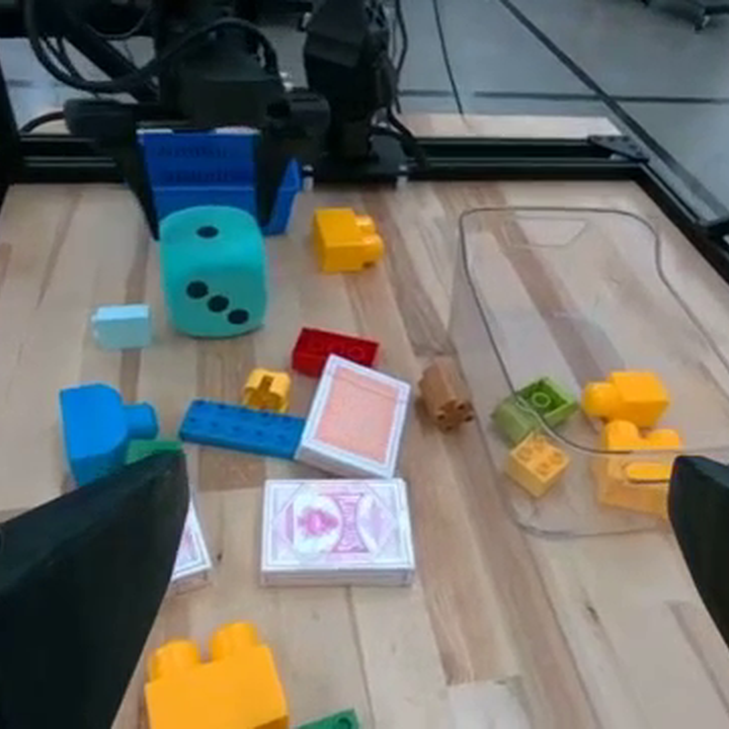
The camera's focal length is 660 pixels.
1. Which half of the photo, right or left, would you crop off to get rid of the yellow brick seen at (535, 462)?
right
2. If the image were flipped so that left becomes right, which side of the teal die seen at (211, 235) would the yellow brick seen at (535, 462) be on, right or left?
left
